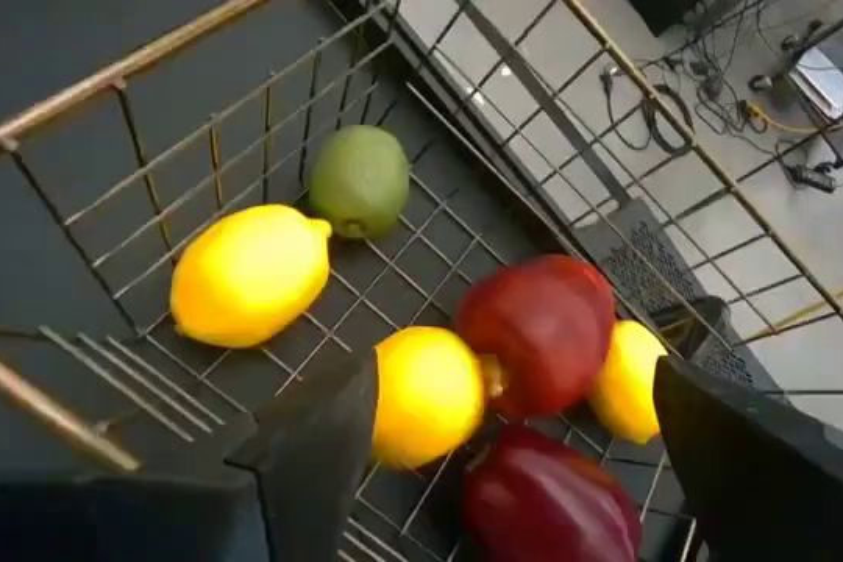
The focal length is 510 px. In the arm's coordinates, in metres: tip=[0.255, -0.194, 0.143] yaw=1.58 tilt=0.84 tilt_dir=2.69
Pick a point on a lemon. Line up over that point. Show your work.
Lemon: at (252, 277)
Where the gripper would land: (350, 430)
Error right in the picture ≈ -0.055 m
Error up in the picture ≈ 0.052 m
Picture right, in the arm's axes = (cos(yaw), sin(yaw)) = (cos(1.58), sin(1.58)) = (-0.009, 1.000)
Picture up, in the arm's axes = (-sin(yaw), cos(yaw)) = (-1.000, -0.009)
Move = error right * picture right + error up * picture up = -0.055 * (-0.009, 1.000) + 0.052 * (-1.000, -0.009) = (-0.052, -0.055) m
Goal = tip + move = (0.255, -0.194) + (-0.052, -0.055) = (0.203, -0.249) m
Length of the move = sqrt((-0.052)^2 + (-0.055)^2) = 0.076 m
Already lined up (within 0.02 m)? 0.076 >= 0.02, so no
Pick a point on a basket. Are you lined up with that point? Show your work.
Basket: at (206, 63)
Where the gripper would land: (350, 430)
Error right in the picture ≈ -0.093 m
Error up in the picture ≈ 0.178 m
Picture right, in the arm's axes = (cos(yaw), sin(yaw)) = (cos(1.58), sin(1.58)) = (-0.009, 1.000)
Picture up, in the arm's axes = (-sin(yaw), cos(yaw)) = (-1.000, -0.009)
Move = error right * picture right + error up * picture up = -0.093 * (-0.009, 1.000) + 0.178 * (-1.000, -0.009) = (-0.177, -0.095) m
Goal = tip + move = (0.255, -0.194) + (-0.177, -0.095) = (0.078, -0.289) m
Length of the move = sqrt((-0.177)^2 + (-0.095)^2) = 0.201 m
Lined up (within 0.02 m)? 0.201 >= 0.02, so no
